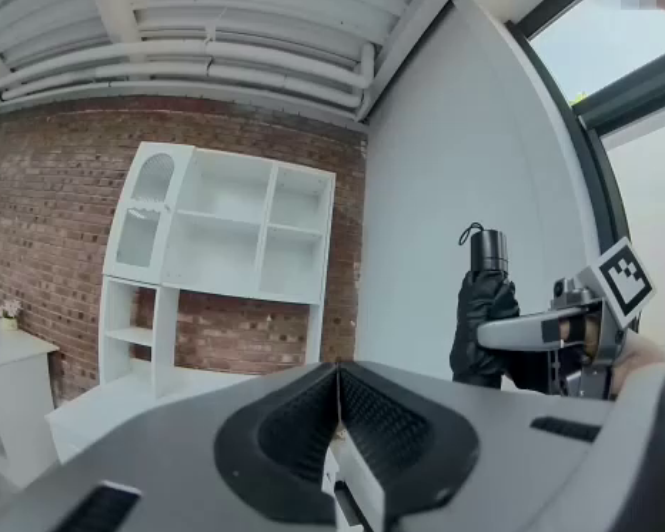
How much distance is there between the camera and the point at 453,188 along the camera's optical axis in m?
0.717

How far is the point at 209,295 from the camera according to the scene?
3.554 feet

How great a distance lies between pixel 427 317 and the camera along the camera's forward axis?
79.1 centimetres

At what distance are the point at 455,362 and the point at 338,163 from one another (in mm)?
1452

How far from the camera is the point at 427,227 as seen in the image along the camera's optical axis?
84.0 centimetres

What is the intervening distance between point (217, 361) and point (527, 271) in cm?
138.6

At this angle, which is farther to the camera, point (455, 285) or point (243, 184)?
point (243, 184)

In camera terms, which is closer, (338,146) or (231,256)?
(231,256)

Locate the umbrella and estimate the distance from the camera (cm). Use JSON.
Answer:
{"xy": [488, 313], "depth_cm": 18.2}

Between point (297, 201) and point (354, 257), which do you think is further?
point (354, 257)

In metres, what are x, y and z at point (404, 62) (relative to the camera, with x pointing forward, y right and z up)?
(1.022, 0.479, 1.333)

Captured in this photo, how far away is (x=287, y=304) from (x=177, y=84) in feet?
5.393

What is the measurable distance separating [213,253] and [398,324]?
98.5cm

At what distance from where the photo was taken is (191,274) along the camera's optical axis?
39.27 inches

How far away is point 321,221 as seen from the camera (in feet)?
3.387

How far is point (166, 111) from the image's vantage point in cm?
106.3

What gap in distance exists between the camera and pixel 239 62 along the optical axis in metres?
0.937

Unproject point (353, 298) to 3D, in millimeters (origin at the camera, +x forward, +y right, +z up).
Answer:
(1332, 129, -206)
